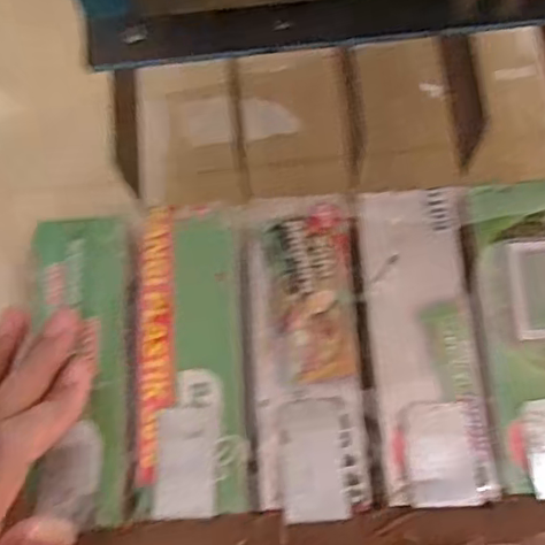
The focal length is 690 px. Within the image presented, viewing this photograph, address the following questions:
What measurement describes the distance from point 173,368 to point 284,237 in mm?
77

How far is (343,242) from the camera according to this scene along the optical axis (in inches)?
12.35

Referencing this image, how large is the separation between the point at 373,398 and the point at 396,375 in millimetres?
14

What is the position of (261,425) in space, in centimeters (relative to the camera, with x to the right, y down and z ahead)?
(-0.5, 6.5, 29.1)

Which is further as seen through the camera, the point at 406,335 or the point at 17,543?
the point at 406,335

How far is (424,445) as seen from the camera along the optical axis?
11.07 inches

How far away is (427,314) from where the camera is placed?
0.990ft

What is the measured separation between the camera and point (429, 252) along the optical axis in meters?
0.310

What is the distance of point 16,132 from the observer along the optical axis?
1.299 feet

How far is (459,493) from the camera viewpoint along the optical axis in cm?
27.3

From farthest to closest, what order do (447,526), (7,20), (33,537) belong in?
(7,20) > (447,526) > (33,537)

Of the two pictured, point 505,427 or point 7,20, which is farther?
point 7,20

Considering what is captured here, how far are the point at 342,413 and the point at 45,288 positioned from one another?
0.144 metres

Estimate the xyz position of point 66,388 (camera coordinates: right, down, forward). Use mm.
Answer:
(-88, 49, 295)

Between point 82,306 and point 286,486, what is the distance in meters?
0.120

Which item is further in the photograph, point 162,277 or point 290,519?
point 162,277

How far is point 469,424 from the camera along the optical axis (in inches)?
11.25

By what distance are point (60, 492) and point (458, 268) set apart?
195 millimetres

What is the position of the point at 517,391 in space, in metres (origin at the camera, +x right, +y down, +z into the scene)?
(0.104, 0.050, 0.290)

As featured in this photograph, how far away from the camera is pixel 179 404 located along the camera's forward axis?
295 mm

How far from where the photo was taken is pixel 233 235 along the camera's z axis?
31.6cm

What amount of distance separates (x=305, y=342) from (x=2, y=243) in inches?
7.23

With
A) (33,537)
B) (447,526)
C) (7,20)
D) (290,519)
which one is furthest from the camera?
(7,20)
